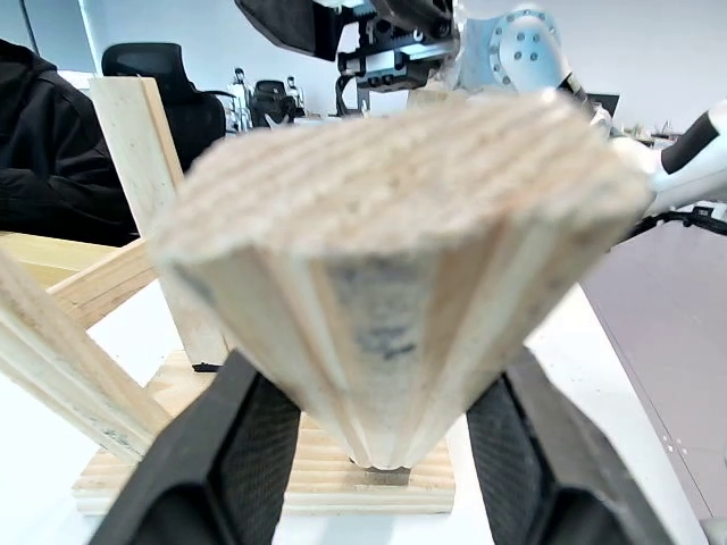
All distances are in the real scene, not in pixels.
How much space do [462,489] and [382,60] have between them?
0.873 ft

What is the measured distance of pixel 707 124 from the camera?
26.0cm

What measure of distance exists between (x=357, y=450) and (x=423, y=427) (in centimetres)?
2.8

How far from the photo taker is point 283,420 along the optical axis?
75mm

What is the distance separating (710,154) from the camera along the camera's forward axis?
26.1 cm

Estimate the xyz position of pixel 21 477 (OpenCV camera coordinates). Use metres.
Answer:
(-0.224, 0.114, 0.213)

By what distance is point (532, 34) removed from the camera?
9.41 inches

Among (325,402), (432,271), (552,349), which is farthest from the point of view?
(552,349)

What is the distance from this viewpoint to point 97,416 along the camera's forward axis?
0.470 ft

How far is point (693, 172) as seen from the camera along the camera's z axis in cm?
27.3

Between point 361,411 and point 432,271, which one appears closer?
point 432,271

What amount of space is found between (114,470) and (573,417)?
0.257 m

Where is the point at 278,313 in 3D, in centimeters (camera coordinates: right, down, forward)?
(-1.4, 0.2, 5.1)

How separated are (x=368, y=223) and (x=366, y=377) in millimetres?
30

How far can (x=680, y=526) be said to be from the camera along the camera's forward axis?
0.725 ft

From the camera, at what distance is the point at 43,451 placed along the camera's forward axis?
0.229 m

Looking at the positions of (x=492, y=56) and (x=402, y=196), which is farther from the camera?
(x=492, y=56)
